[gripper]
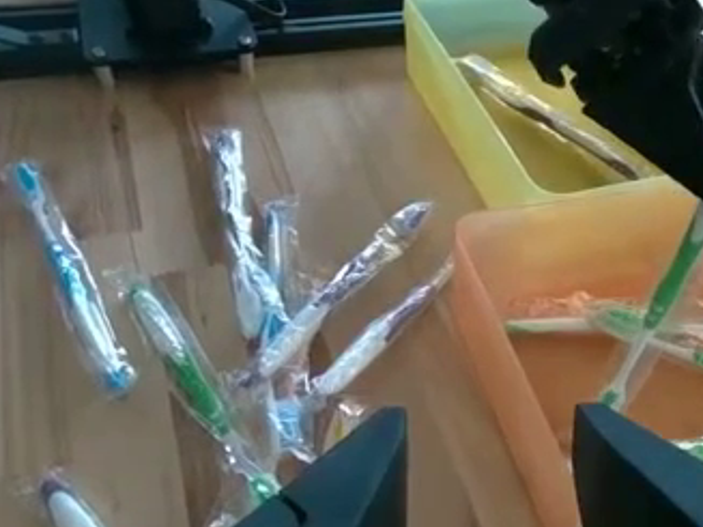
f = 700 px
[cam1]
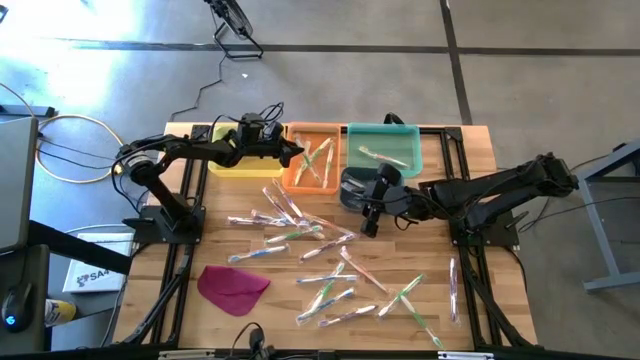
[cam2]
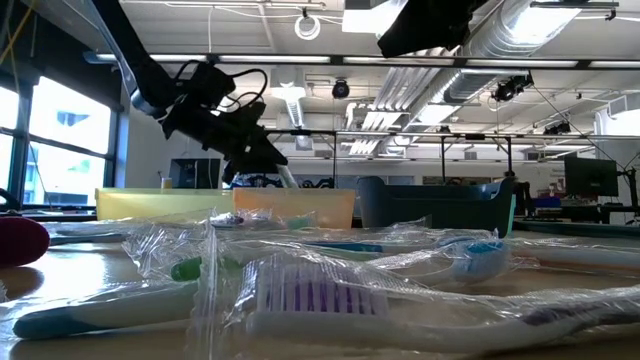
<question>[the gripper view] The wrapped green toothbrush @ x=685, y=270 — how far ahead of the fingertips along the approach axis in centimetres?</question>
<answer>Estimated 24.8 centimeters.</answer>
